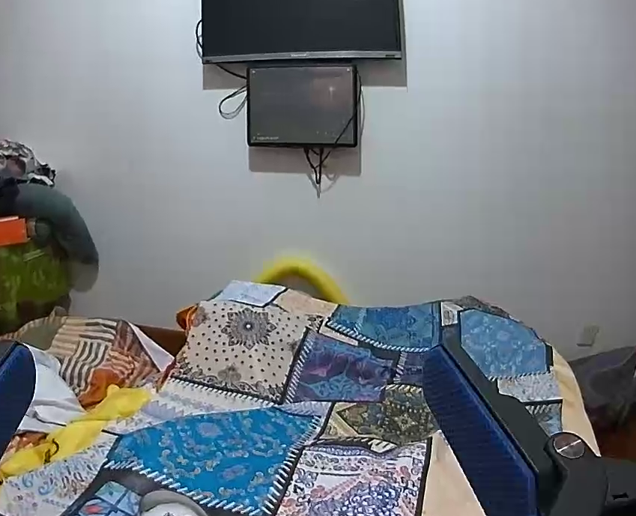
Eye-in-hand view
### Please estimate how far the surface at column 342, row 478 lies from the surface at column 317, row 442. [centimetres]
Just about 8.9 centimetres.

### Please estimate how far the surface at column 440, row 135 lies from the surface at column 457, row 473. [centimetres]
Just about 132.9 centimetres.

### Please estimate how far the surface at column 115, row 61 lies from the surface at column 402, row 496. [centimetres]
Just about 185.7 centimetres.

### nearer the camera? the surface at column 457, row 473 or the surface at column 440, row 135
The surface at column 457, row 473.

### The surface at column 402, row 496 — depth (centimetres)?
Maybe 44.5 centimetres.

